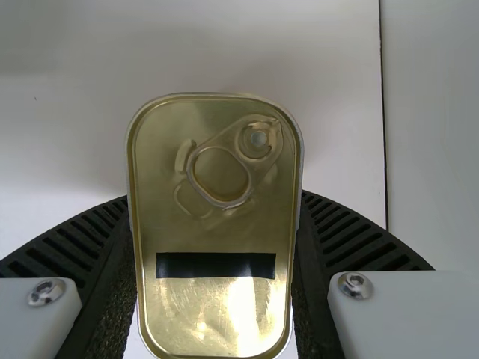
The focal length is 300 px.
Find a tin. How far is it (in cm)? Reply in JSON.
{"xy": [216, 224], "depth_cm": 8.8}
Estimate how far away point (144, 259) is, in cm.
8.9
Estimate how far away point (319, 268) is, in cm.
7.5
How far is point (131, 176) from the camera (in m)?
0.085
